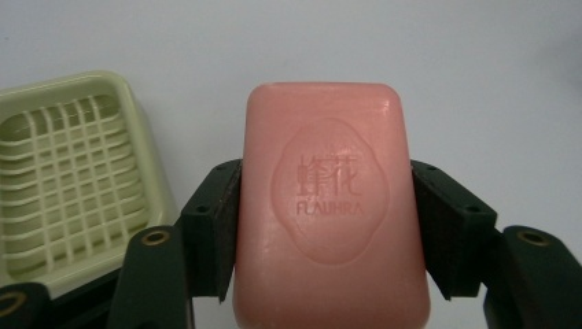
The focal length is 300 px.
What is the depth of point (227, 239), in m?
0.07
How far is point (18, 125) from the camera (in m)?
0.18
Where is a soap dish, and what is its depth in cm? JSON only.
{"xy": [85, 192], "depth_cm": 16.2}
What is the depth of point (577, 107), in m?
0.26
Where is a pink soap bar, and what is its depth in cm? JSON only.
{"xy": [330, 273], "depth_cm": 6.8}
